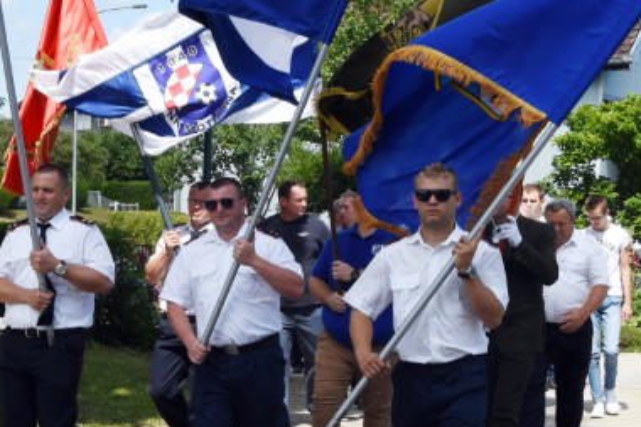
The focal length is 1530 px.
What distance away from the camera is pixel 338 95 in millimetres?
8187

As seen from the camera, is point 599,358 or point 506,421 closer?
point 506,421

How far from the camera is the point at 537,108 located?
6910mm

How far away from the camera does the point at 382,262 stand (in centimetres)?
699

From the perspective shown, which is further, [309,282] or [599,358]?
[599,358]

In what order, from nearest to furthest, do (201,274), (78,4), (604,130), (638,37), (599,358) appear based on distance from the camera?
(201,274) → (78,4) → (599,358) → (604,130) → (638,37)

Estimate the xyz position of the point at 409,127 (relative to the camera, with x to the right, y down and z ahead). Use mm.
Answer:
(441, -429, 7689)

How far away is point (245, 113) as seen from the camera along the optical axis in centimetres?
1048

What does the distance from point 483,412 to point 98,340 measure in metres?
10.4

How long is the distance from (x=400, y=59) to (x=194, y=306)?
5.76 ft

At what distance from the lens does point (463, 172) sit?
7435 millimetres

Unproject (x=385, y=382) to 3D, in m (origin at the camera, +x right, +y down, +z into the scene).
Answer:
(0.39, 1.01, 9.13)

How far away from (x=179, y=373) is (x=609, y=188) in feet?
50.9

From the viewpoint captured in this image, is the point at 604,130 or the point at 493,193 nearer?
the point at 493,193

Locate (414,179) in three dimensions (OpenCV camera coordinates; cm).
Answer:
(46, -16, 756)

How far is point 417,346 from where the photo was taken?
22.0 feet

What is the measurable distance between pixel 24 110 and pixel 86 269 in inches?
111

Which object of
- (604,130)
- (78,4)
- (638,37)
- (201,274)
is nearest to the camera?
(201,274)

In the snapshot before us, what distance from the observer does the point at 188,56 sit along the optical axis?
32.7ft

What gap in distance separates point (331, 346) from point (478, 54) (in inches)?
105

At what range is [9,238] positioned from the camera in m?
7.79

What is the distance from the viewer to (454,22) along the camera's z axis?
7114mm

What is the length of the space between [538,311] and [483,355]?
7.01 ft
